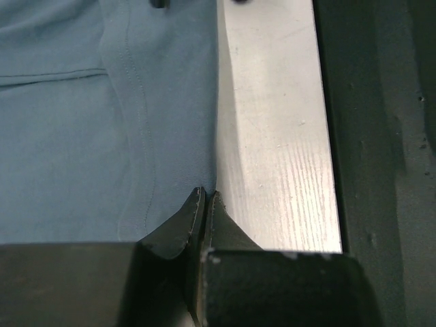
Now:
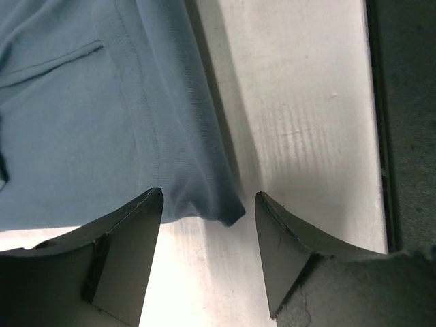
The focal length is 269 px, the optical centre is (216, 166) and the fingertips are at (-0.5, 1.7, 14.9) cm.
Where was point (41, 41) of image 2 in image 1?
[13, 53]
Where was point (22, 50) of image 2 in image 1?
out of view
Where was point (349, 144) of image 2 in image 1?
[314, 155]
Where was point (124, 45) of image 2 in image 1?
[130, 77]
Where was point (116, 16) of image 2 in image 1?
[126, 52]
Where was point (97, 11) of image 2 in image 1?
[106, 45]
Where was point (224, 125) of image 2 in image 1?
[220, 139]
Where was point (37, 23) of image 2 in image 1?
[11, 35]
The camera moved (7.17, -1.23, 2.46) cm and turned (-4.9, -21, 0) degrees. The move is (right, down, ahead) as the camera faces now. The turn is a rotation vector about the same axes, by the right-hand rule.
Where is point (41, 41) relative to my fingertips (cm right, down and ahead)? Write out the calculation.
Match in image 1: (13, 53)
Lens distortion: small
With the camera's turn undone = (13, 53) rotated by (4.9, 21, 0) degrees = (134, 47)
Disparity in x = 134 - 41 = 93 px
Pixels from centre = 134 - 216 = -82 px
Depth = (focal length * move right - pixels from centre * move ahead) / disparity = (269 * 7.17 - (-82) * 2.46) / 93 = (1928.73 - (-201.72)) / 93 = 2130.45 / 93 = 22.9 cm
Right of the camera: about -15.1 cm
Down from the camera: about -10.8 cm
From the fingertips = (right, down, depth) - fingertips = (-15.1, -10.8, 22.9) - (-0.5, 1.7, 14.9) = (-14.6, -12.5, 8.0) cm
If I closed now, would that point be between the fingertips? no
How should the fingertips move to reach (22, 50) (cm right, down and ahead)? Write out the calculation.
Match in image 1: out of view, so can't triangulate
Estimated depth: about 24.5 cm
Right of the camera: about -18.0 cm
Down from the camera: about -10.8 cm
From the fingertips = (right, down, depth) - fingertips = (-18.0, -10.8, 24.5) - (-0.5, 1.7, 14.9) = (-17.5, -12.5, 9.6) cm
If I closed now, would that point be between the fingertips? no
